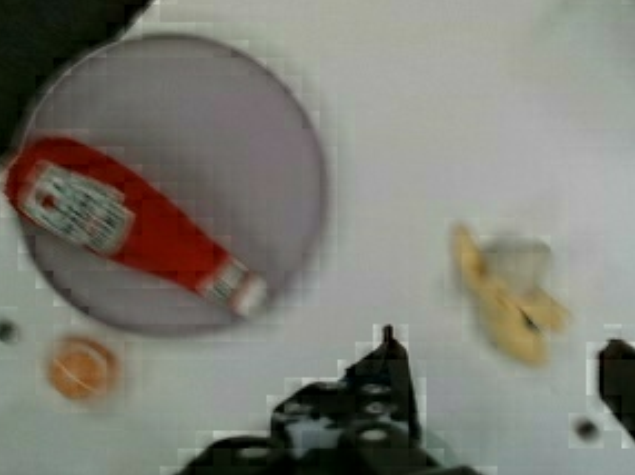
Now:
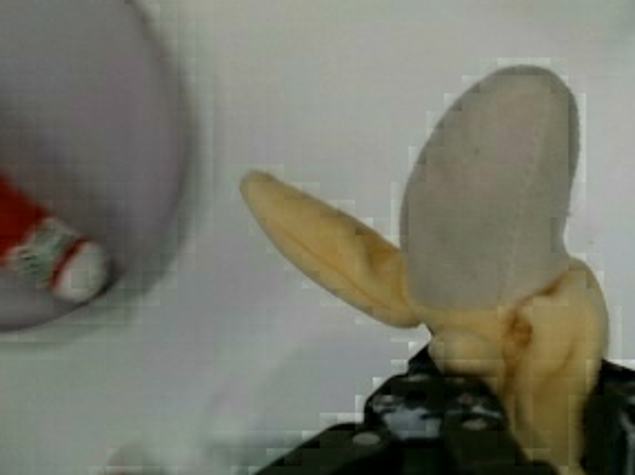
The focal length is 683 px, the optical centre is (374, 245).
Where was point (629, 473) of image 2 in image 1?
on the gripper
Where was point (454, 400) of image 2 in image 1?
on the gripper
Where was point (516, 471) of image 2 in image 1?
on the gripper
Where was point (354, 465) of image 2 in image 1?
on the gripper
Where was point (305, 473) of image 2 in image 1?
on the gripper
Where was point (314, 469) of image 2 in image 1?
on the gripper
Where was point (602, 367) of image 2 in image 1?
on the gripper
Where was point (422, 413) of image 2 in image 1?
on the gripper
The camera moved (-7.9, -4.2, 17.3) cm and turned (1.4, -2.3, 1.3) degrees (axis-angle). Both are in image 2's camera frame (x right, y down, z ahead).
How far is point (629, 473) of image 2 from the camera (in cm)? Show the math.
Match in image 1: it moves with the camera, so can't triangulate
Depth by eye ≈ 13.1 cm
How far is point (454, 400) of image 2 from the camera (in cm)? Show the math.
Match in image 1: it moves with the camera, so can't triangulate
Depth by eye ≈ 12.6 cm
